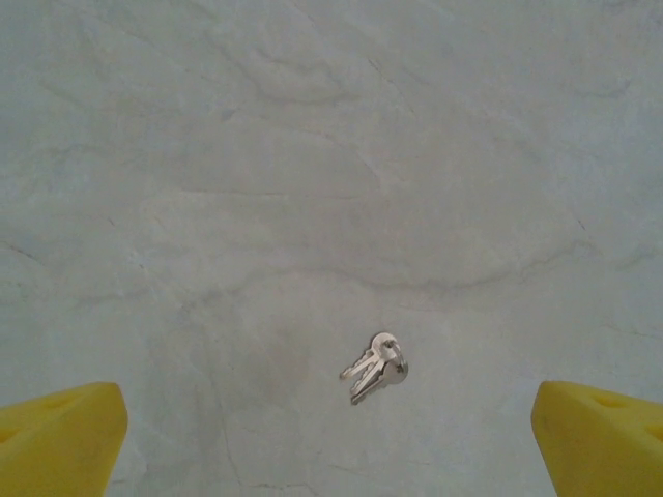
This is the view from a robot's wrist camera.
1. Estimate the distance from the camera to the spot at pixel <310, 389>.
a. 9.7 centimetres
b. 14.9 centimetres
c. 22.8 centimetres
c
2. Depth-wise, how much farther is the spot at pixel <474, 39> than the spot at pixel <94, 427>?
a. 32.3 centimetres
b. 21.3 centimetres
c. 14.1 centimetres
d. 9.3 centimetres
b
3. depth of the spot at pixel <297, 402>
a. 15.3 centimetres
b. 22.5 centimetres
b
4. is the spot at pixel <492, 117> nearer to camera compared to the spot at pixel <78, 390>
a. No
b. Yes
a
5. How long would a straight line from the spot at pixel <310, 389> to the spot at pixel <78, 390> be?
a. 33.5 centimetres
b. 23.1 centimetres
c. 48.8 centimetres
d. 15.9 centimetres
d
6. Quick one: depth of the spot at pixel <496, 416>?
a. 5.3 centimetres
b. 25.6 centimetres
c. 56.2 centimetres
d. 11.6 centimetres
b
